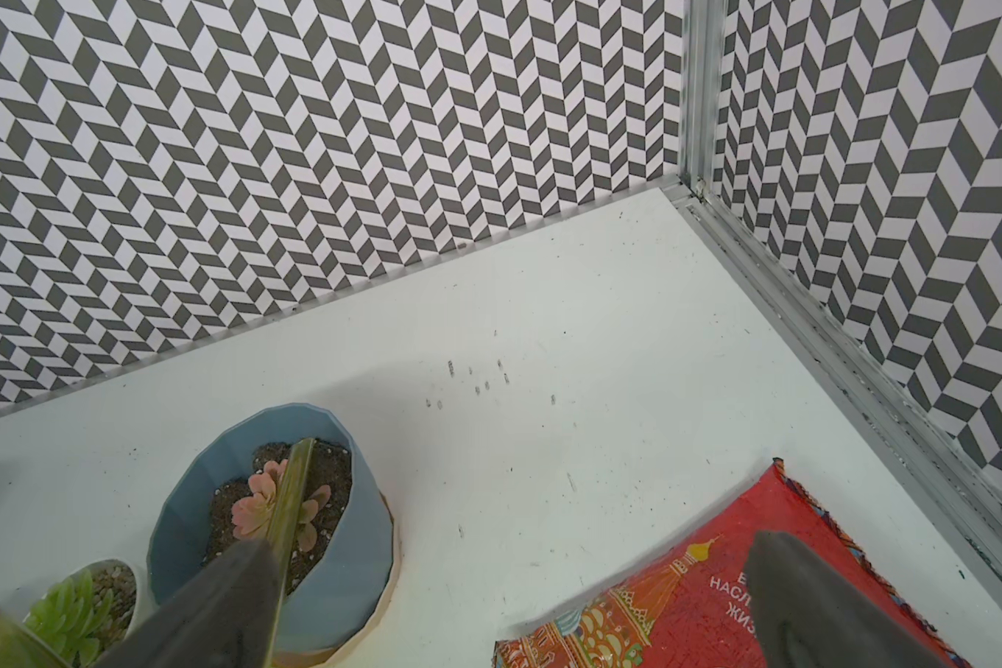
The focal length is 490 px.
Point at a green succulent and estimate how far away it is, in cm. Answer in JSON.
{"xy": [68, 616], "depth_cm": 31.3}
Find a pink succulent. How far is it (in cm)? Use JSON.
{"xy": [255, 506], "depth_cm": 30.9}
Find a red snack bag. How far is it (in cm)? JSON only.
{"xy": [662, 635], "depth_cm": 28.8}
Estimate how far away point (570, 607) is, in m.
0.34
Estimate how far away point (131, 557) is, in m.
0.44
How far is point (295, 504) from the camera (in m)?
0.30
